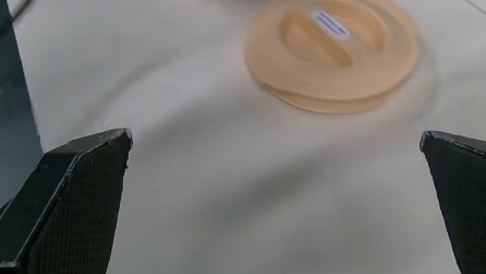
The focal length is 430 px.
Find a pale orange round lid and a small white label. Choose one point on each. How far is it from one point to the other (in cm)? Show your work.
Pale orange round lid: at (330, 51), depth: about 32.0 cm
Small white label: at (335, 30), depth: about 32.8 cm
Difference across the image: about 1.9 cm
Depth difference = 32.8 - 32.0 = 0.8 cm
Distance = sqrt(difference across the image^2 + depth difference^2) = sqrt(1.9^2 + 0.8^2) = 2.1 cm
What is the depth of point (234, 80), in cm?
33.1
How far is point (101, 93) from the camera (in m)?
0.33
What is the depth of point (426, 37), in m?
0.35
